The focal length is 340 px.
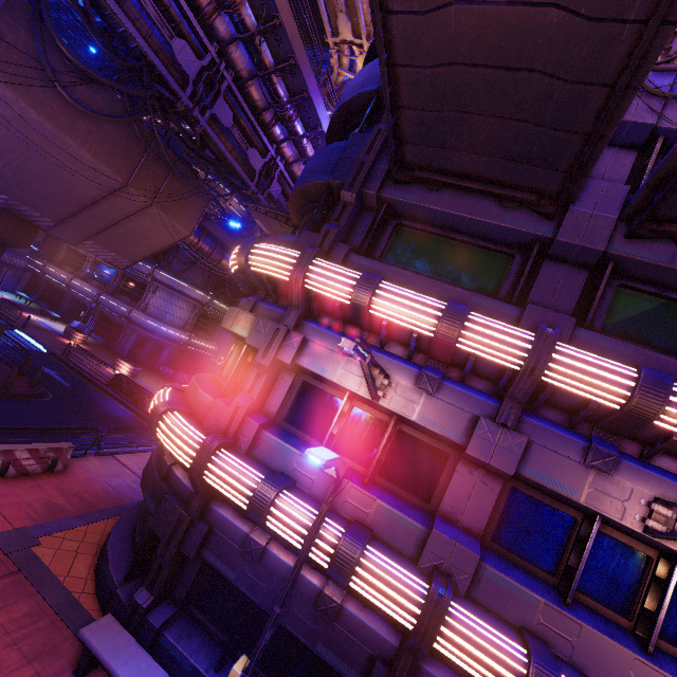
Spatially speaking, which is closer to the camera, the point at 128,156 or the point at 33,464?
the point at 33,464

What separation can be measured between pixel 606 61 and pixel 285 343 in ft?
23.5

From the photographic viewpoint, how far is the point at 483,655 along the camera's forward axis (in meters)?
5.03

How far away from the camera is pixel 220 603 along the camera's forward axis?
7.78 meters

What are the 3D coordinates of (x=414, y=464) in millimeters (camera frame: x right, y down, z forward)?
(1650, 2757, 7383)

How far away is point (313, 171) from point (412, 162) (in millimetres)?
3002

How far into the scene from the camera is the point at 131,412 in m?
20.9

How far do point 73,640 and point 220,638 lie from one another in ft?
9.55

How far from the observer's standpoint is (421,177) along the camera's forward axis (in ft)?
26.3

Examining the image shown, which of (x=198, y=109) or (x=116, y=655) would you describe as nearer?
(x=116, y=655)

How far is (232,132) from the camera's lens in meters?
15.3

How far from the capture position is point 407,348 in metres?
7.49

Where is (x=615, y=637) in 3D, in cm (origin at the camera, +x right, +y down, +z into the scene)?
(441, 476, 539)

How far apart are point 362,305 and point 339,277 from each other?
82cm

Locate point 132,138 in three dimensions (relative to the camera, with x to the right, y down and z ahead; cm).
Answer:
(-905, -881, 1488)

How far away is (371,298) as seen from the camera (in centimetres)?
696

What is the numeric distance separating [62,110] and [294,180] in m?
11.3

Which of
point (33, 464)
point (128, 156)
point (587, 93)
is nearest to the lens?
point (587, 93)

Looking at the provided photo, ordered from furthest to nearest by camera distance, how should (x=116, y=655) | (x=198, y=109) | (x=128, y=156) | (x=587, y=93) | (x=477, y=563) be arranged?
(x=128, y=156)
(x=198, y=109)
(x=116, y=655)
(x=477, y=563)
(x=587, y=93)

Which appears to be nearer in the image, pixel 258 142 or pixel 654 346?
pixel 654 346

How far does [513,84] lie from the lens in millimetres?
5492

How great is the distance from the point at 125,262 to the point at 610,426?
75.1 ft

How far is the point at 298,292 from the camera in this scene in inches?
302
